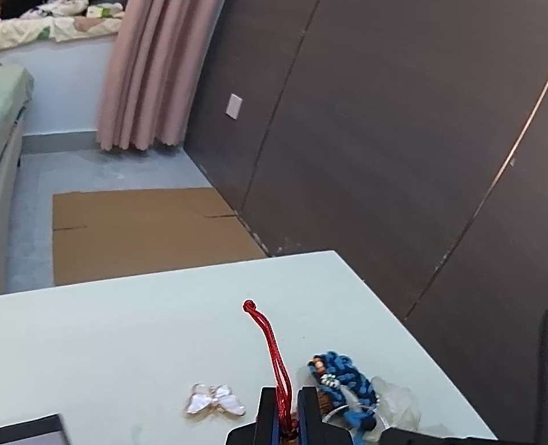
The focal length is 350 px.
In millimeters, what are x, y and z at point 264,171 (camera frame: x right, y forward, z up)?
(-32, 1197, 173)

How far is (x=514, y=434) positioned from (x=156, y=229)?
115.5cm

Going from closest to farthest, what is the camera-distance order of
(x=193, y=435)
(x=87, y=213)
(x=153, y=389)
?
(x=193, y=435), (x=153, y=389), (x=87, y=213)

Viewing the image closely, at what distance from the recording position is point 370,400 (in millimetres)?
230

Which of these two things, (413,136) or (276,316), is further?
(413,136)

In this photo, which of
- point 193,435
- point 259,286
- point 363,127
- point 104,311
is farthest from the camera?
point 363,127

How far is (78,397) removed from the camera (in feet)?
0.614

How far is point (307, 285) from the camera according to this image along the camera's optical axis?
367 millimetres

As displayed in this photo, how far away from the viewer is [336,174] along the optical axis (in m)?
0.922

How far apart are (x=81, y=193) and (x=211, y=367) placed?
47.36 inches

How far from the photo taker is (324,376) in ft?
0.797

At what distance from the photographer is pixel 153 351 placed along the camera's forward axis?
0.791 feet

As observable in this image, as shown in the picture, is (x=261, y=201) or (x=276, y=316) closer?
(x=276, y=316)

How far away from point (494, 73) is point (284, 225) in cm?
75.1

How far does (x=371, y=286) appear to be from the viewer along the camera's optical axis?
2.712ft

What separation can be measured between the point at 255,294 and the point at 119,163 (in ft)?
4.526

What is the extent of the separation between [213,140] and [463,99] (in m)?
1.082

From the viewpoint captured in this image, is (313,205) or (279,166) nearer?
(313,205)

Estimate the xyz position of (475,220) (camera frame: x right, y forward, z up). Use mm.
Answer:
(388, 610, 21)

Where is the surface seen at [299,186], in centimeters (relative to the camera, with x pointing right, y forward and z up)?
(7.4, 104.5, 10.8)

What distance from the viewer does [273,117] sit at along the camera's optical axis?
1150 mm

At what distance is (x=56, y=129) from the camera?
1408 mm

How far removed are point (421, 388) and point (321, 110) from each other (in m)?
0.831
